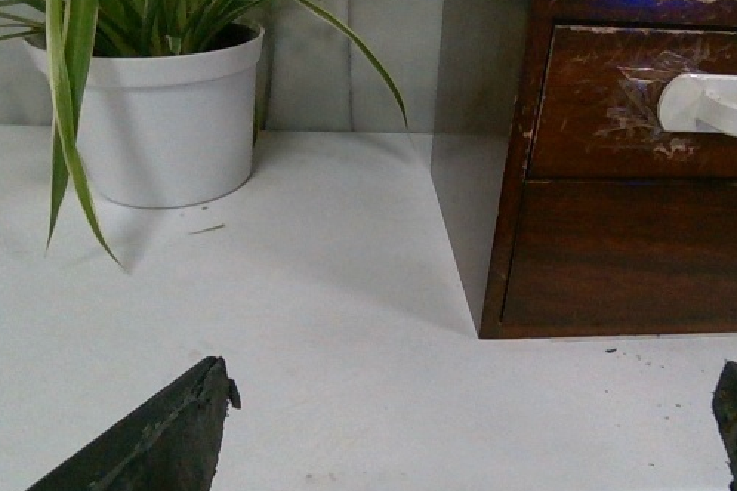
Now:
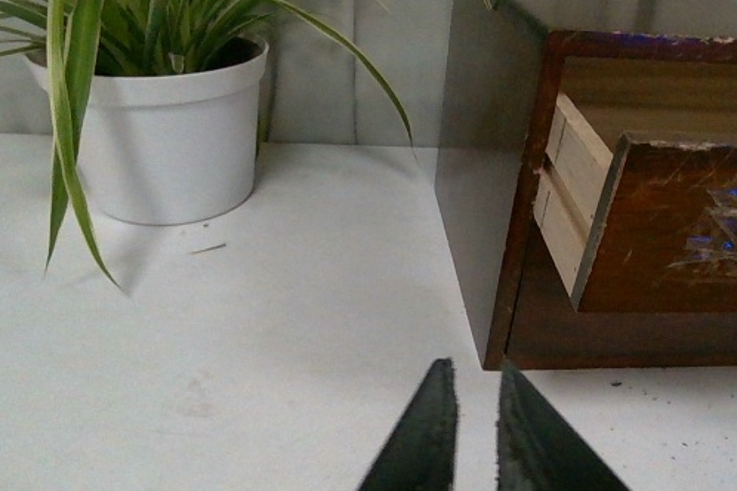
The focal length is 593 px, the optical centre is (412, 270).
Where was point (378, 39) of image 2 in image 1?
[372, 24]
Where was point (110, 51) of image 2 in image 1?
[107, 35]
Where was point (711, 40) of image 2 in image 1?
[694, 0]
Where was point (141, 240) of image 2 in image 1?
[140, 222]
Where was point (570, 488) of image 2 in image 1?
on the gripper
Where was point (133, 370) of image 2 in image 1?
[134, 342]
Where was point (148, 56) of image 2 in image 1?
[146, 40]
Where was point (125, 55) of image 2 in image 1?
[122, 38]
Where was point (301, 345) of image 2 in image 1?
[299, 317]
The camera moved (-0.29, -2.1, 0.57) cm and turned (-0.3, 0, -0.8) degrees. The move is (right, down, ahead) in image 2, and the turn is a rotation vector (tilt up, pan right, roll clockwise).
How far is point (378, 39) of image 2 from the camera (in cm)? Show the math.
In image 1: (372, 24)
Lens distortion: small
Corrected for the turn = (372, 24) rotated by (0.3, 0, 0.8) degrees = (375, 20)
Shift in y = 20 − 39 = -19 px
Pixels from centre = 20 − 270 = -250 px
Depth = (focal length × move down − pixels from centre × move ahead) / shift = (593 × (-2.1) − (-250) × 0.57) / (-19) = (-1245.3 − (-142.5)) / (-19) = -1102.8 / (-19) = 58.0 cm
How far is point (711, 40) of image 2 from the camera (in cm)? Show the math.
In image 1: (694, 0)
Lens distortion: small
Corrected for the turn = (694, 0) rotated by (0.3, 0, 0.8) degrees = (698, 0)
Shift in y = 0 − 40 = -40 px
Pixels from centre = 0 − 270 = -270 px
Depth = (focal length × move down − pixels from centre × move ahead) / shift = (593 × (-2.1) − (-270) × 0.57) / (-40) = (-1245.3 − (-153.9)) / (-40) = -1091.4 / (-40) = 27.3 cm
